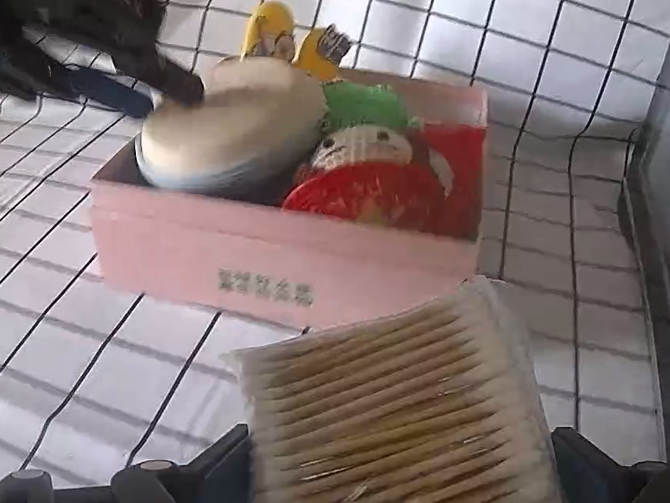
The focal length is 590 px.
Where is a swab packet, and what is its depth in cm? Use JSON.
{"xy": [397, 442], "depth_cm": 11.1}
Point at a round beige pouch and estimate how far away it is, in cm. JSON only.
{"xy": [228, 134], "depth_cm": 26.1}
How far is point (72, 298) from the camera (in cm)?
28.4
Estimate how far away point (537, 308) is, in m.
0.328
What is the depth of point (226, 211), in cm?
24.8
